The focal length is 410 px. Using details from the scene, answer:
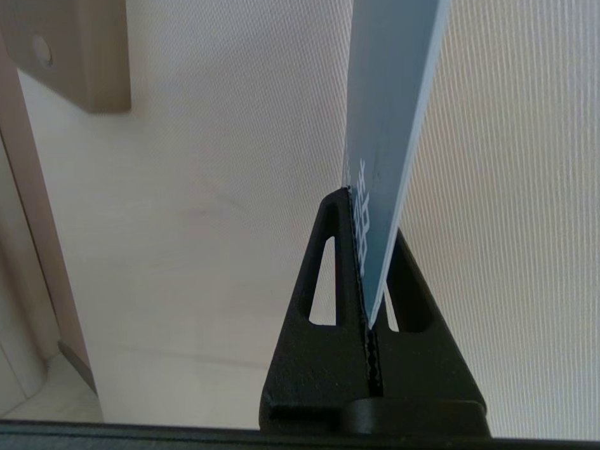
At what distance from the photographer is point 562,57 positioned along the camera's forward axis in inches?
3.72

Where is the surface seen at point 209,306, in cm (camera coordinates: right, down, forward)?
(-5.1, 4.7, 23.3)

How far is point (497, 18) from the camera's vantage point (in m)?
0.092

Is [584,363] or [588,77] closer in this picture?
[588,77]

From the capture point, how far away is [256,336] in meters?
0.216

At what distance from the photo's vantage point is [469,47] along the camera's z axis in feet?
0.311

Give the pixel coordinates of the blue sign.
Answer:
(390, 123)

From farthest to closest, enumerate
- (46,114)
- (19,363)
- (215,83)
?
(19,363), (46,114), (215,83)

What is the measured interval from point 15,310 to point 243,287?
2.429ft

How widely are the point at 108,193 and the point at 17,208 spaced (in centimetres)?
55.5

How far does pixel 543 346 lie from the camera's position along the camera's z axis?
0.135 metres

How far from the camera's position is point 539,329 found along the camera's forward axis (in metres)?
0.133

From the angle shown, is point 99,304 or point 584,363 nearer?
point 584,363

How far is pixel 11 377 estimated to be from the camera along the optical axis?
81.7cm

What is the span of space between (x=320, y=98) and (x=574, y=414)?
0.141m

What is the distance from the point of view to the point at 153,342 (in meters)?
0.318

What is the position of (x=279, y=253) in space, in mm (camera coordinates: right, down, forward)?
(-8, 12, 172)

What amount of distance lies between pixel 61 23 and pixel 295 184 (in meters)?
0.116
